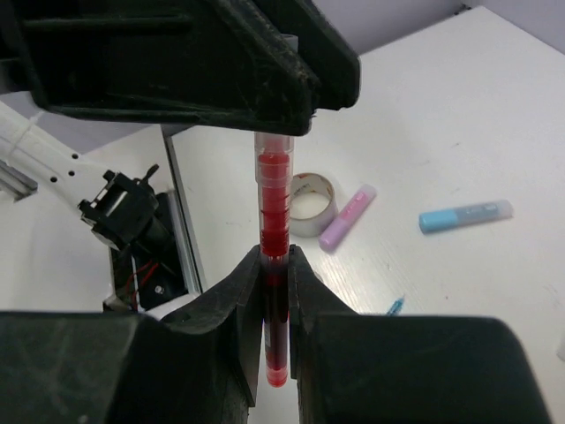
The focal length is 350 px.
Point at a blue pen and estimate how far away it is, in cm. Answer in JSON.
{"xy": [442, 220], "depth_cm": 45.5}
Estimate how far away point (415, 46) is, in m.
0.686
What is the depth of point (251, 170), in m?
0.596
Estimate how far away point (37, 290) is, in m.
0.549
